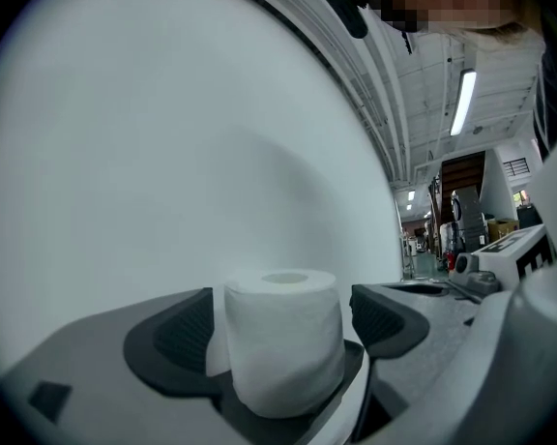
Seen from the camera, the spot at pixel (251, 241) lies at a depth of 158 mm.
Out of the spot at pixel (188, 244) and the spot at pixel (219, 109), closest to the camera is the spot at pixel (188, 244).
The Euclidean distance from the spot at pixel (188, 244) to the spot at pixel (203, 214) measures 30 mm.
